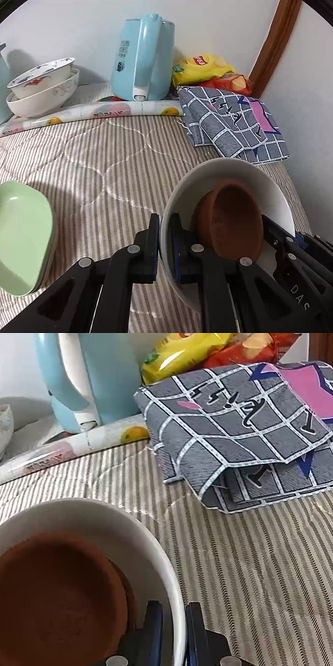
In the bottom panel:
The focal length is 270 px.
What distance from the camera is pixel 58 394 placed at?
0.942 ft

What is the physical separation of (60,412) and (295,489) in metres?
0.331

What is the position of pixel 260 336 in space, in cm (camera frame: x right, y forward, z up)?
(12.0, 30.1, 22.0)

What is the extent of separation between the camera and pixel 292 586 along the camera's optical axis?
19.0cm

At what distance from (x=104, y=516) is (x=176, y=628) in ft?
0.202

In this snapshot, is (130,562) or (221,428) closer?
(130,562)

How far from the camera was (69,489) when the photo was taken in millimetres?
319

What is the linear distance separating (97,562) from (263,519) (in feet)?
0.556

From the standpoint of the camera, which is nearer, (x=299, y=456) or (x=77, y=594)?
(x=77, y=594)

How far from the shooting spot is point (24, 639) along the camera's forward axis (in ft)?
0.341

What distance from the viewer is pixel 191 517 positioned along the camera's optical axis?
254 mm

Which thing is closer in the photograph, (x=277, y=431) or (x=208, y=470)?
(x=208, y=470)

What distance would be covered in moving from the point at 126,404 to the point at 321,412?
0.254 metres

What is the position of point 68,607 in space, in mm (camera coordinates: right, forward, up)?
(-50, 124, -53)

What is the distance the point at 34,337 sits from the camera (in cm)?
25.2

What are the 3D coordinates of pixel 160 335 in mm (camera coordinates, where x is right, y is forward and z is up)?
(-12, 432, 299)

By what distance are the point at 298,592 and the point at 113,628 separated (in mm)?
151

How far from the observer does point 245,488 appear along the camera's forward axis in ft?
0.819

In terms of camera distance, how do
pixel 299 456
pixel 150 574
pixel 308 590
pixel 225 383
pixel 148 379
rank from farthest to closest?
pixel 148 379 > pixel 225 383 > pixel 299 456 > pixel 308 590 > pixel 150 574

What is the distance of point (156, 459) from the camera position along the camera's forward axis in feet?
1.057

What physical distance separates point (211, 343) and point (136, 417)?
158 mm

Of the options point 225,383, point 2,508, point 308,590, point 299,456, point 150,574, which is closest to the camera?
point 150,574

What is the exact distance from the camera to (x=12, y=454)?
422 millimetres
